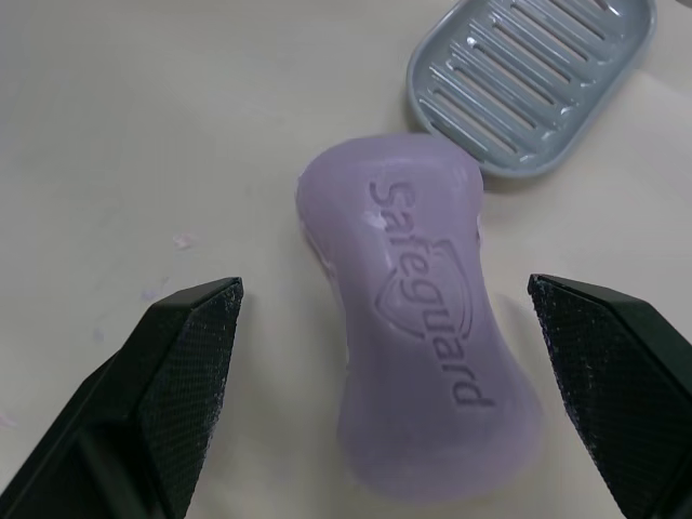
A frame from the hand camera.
Operator: What is the depth value of the spot at x=584, y=304? Tell me briefly.
Robot: About 7.8 centimeters.
Operator: How long would a straight line from the spot at x=555, y=53 to the spot at x=282, y=373 be? Tell me briefly.
Robot: Just about 13.8 centimeters.
Operator: How far is the spot at x=478, y=422 located from the spot at x=188, y=453? Tell me briefly.
Robot: About 5.4 centimeters apart.
